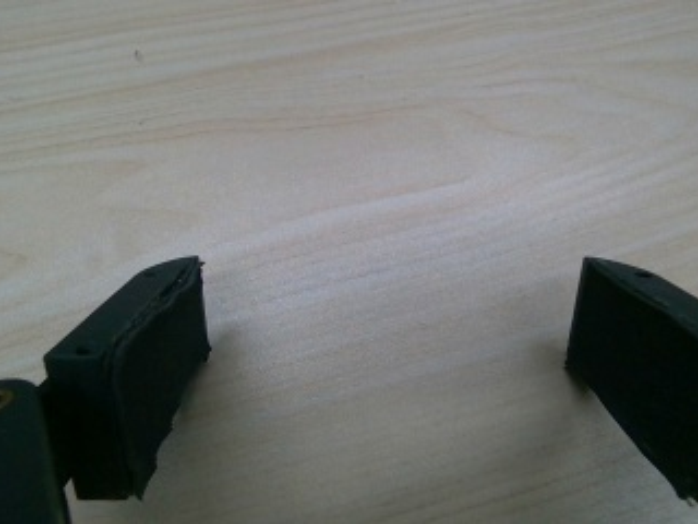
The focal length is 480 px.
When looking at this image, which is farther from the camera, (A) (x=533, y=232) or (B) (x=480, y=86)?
(B) (x=480, y=86)

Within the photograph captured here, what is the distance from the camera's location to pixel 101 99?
0.460 feet

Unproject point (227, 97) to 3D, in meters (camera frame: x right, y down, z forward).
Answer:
(-0.036, -0.049, 0.141)

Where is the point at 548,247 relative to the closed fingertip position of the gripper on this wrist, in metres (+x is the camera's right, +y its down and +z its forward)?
(0.040, -0.011, 0.003)

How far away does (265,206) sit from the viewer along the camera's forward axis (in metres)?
0.12

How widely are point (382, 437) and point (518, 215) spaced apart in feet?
0.21

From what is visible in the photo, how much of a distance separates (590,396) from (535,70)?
0.324 feet

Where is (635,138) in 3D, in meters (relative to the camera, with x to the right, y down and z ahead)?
(0.081, -0.035, 0.133)

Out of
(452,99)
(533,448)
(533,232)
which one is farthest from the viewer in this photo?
(452,99)

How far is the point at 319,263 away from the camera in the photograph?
11.5 cm

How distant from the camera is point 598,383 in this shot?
3.47 inches

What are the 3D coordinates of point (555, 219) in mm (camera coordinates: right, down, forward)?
(52, -11, 120)

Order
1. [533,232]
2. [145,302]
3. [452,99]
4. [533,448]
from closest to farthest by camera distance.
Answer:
1. [145,302]
2. [533,448]
3. [533,232]
4. [452,99]

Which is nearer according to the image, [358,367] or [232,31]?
[358,367]

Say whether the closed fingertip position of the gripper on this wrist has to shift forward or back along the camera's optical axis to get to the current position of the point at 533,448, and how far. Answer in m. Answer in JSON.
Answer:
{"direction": "back", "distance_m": 0.018}

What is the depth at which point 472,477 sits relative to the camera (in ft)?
0.30

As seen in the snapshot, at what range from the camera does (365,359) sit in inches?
4.09

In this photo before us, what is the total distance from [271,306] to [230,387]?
0.02 metres

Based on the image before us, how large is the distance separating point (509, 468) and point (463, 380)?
1.9cm

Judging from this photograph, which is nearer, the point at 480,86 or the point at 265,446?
the point at 265,446

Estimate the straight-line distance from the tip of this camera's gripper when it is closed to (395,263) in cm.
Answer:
0.8

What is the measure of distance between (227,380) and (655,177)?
121 mm

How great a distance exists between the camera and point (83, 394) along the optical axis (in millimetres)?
62

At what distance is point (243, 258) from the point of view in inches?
4.55

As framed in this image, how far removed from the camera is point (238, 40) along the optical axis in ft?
0.50

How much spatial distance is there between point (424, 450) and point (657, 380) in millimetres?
45

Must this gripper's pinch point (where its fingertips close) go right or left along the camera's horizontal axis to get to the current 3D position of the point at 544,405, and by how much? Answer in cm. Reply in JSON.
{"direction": "right", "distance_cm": 3.2}
